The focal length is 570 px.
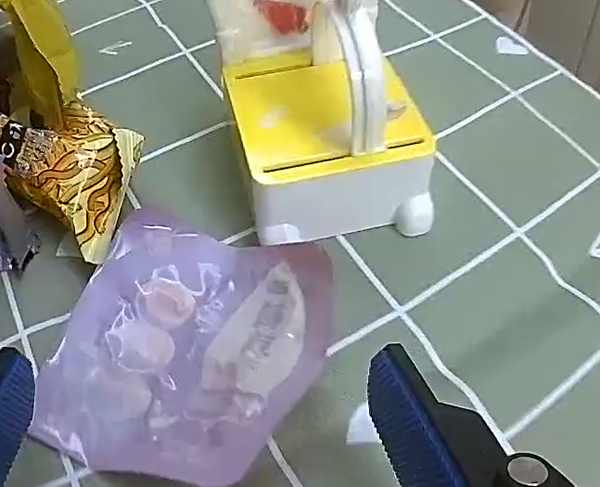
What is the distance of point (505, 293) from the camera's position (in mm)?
164

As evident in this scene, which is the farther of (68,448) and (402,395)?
(68,448)

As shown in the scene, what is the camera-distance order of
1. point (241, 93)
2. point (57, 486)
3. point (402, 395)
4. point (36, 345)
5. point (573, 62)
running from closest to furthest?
point (402, 395) → point (57, 486) → point (36, 345) → point (241, 93) → point (573, 62)

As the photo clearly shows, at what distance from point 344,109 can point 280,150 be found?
25mm

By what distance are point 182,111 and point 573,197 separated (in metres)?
0.148

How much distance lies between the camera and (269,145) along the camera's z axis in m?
0.162

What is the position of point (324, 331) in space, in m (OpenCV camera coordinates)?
(0.007, 0.024, 0.159)

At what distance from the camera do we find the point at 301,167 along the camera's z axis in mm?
158

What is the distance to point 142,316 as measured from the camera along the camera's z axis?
0.156 m

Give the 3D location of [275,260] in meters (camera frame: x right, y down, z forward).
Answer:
(-0.007, 0.005, 0.170)

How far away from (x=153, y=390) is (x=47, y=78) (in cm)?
9.9

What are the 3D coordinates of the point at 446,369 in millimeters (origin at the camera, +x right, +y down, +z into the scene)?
(41, 34, 151)

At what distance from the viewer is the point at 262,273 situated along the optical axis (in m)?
0.168

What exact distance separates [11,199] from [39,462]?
0.080m

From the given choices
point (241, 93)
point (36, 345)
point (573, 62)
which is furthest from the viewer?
point (573, 62)

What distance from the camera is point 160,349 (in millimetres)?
152

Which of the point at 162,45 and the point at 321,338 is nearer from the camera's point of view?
the point at 321,338

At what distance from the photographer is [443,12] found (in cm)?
25.2

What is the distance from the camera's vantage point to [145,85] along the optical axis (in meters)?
0.221

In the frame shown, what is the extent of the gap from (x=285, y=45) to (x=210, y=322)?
0.093 meters

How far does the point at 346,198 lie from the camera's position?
6.51 inches

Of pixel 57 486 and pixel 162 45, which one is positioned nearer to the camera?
pixel 57 486

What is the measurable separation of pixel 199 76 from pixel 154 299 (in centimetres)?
10.5
